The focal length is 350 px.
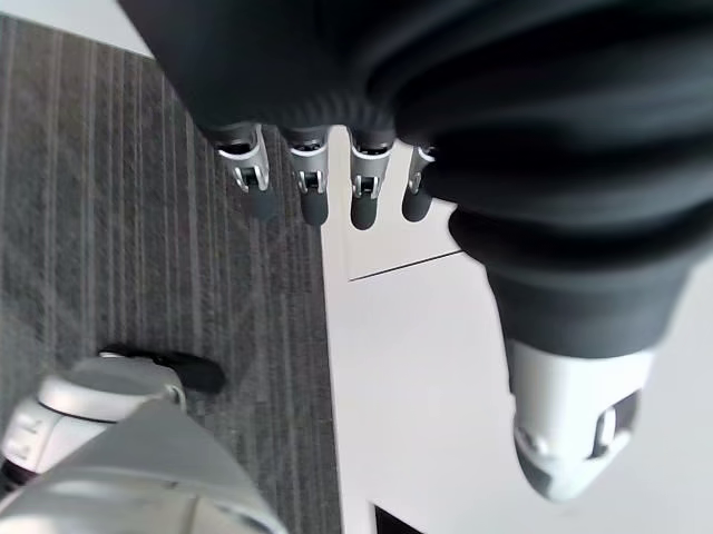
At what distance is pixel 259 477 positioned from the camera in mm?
648

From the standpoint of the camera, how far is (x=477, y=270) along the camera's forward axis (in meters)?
0.46

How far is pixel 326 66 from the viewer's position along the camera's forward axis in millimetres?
61

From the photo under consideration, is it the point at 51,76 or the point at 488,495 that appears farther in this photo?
the point at 51,76

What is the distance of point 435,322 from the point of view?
52.0 centimetres

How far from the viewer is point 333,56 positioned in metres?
0.06

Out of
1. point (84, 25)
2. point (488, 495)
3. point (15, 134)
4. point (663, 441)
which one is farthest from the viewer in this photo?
point (84, 25)

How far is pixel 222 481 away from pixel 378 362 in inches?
18.76

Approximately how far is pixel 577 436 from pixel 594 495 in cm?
38.3

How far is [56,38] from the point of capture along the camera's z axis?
22.08 inches

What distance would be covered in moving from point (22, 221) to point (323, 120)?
661 mm

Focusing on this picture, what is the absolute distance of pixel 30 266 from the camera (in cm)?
51.0

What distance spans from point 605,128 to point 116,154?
74.2 cm

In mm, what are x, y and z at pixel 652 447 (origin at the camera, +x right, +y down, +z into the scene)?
(252, 141, 308)

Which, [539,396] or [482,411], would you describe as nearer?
[539,396]

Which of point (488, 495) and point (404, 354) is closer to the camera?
point (488, 495)

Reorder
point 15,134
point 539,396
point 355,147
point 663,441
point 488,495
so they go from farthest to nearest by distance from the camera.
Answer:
point 15,134 → point 488,495 → point 663,441 → point 355,147 → point 539,396

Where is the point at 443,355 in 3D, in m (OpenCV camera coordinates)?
(0.114, 0.098, 0.507)

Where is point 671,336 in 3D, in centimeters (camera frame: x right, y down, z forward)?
(26.0, 4.1, 29.8)

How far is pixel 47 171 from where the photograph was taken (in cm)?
53.5

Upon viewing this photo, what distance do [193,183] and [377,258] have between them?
0.38m

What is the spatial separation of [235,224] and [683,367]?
2.264 ft

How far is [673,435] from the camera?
296 mm
